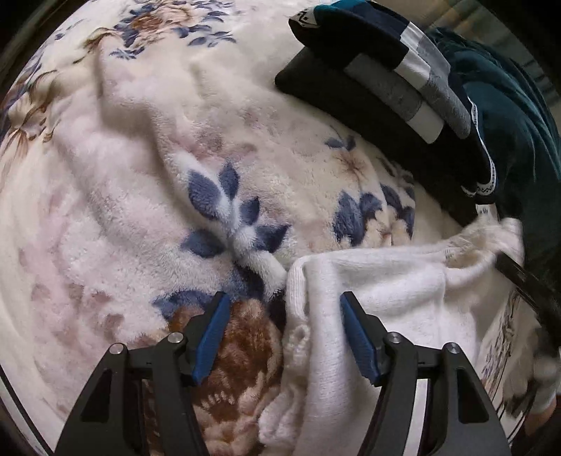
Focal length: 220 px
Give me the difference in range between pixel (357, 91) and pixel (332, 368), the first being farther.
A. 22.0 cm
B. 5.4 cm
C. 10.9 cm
B
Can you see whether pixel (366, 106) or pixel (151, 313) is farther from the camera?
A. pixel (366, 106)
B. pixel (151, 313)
A
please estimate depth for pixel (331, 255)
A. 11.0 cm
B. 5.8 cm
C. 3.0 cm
A
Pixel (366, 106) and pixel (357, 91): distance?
1.5 cm
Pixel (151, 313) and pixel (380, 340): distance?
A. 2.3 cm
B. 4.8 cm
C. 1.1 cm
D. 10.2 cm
D
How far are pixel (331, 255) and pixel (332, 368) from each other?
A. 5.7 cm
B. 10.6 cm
A
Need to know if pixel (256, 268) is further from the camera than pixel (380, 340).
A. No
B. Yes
B
